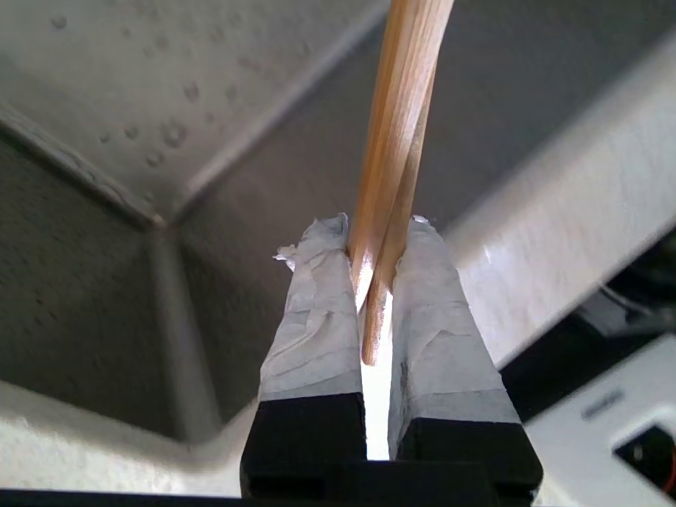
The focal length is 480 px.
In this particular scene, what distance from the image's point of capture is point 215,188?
1.213 feet

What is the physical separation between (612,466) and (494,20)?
324mm

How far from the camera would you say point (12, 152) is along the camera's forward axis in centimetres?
30.0

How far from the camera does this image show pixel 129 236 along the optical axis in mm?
344

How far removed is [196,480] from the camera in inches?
9.09

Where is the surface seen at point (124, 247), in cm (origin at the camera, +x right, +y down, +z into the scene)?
(-15.1, -0.4, 33.2)

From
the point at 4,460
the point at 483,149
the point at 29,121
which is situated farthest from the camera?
the point at 29,121

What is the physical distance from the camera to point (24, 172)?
29.7 cm

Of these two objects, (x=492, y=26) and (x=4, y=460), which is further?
(x=492, y=26)

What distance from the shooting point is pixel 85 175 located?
0.35 metres

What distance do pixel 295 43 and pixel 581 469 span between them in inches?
15.44

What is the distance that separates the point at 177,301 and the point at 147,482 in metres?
0.12

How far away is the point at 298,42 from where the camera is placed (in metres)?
0.36

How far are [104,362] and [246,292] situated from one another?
0.09m

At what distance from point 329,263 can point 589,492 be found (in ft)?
1.14

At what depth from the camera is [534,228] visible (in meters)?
0.22

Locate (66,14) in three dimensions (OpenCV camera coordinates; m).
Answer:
(-0.173, -0.153, 0.295)

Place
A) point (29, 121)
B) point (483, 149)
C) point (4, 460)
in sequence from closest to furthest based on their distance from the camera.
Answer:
point (4, 460), point (483, 149), point (29, 121)

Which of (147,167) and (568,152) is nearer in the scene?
(568,152)

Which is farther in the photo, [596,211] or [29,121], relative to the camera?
[29,121]

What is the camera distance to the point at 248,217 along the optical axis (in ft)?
1.09

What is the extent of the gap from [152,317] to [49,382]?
3.89 inches

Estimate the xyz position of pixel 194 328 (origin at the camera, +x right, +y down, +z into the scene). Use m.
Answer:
(-0.089, 0.047, 0.292)
